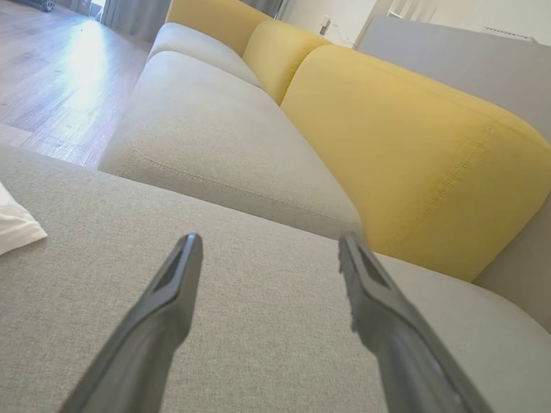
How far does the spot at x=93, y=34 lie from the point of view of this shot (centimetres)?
The spot at x=93, y=34 sits 264.6cm from the camera.
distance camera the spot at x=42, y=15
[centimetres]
The spot at x=42, y=15 lies at roughly 243.0cm from the camera.
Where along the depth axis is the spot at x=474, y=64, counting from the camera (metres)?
From the lens, the spot at x=474, y=64 is about 1.114m away.
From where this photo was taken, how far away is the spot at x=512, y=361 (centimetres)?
Measured from the camera, the spot at x=512, y=361 is 45.8cm away.
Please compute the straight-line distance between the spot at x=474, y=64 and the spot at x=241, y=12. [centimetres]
Measured in 3D, the distance from the spot at x=474, y=64 to the spot at x=241, y=12 is 199.9cm.
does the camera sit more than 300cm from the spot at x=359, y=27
Nope
